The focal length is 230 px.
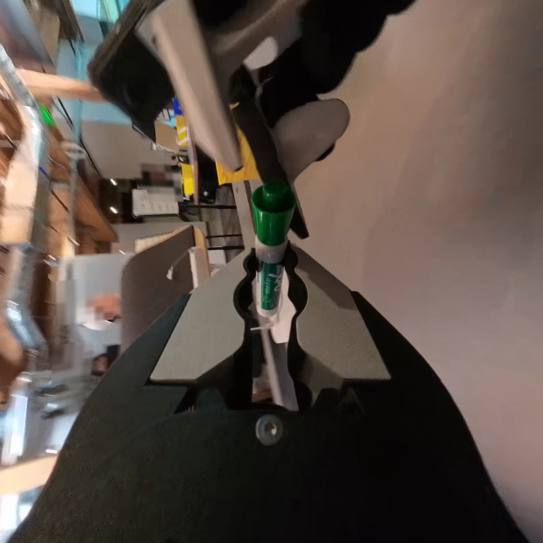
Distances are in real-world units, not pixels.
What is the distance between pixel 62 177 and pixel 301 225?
6460 millimetres

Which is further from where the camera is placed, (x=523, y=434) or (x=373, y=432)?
(x=523, y=434)

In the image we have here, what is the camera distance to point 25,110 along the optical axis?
315.4cm

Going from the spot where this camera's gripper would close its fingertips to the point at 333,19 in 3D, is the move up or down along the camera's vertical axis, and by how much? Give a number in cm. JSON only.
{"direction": "up", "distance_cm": 9.9}

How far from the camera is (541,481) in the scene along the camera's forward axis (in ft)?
0.459

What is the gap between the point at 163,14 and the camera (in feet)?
0.247

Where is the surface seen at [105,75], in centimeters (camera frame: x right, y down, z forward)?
(-10.7, -12.7, 14.7)

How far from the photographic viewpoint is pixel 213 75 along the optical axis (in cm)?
7.1

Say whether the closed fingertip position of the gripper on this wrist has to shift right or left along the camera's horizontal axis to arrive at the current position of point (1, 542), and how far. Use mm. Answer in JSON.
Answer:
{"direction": "left", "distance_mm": 2201}

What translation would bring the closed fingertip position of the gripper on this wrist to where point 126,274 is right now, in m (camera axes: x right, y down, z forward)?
(-0.371, 0.022, 0.432)

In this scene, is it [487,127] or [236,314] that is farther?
[487,127]

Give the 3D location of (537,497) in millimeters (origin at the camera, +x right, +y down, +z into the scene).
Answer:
(166, 141, 142)

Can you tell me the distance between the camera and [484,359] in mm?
162

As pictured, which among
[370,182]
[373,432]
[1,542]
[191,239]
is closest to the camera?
[373,432]

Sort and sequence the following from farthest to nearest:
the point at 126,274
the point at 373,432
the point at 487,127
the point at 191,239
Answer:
1. the point at 126,274
2. the point at 191,239
3. the point at 487,127
4. the point at 373,432

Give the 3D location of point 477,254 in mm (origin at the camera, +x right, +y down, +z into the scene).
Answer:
(143, -12, 159)

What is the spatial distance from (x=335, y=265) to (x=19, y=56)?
542.7cm

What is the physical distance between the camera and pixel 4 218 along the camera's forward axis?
2.743m

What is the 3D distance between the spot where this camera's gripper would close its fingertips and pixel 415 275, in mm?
140

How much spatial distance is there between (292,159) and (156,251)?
48.2 cm

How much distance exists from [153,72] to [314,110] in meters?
0.118

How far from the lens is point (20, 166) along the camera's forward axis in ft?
9.874

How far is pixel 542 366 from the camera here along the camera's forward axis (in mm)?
134

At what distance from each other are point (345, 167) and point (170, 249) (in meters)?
0.399

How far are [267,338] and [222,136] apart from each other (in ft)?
2.019

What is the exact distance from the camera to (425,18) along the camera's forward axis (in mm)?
171
